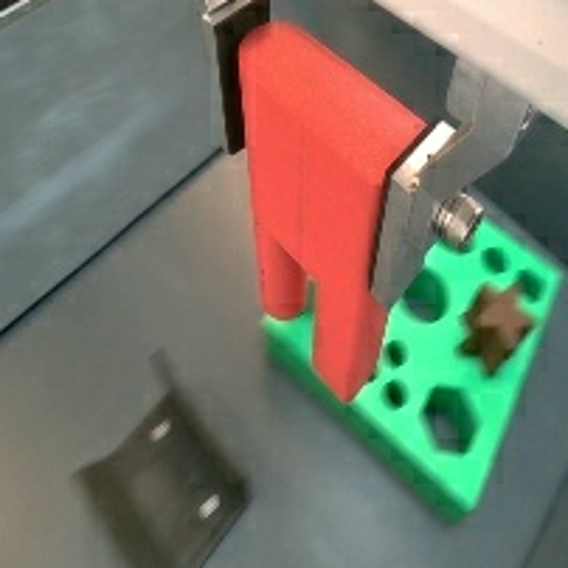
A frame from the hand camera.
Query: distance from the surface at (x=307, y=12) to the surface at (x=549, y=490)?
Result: 56.3 centimeters
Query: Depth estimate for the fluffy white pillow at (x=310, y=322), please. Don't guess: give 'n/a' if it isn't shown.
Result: n/a
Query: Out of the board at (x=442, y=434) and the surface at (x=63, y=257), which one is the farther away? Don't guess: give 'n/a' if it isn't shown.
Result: the surface at (x=63, y=257)
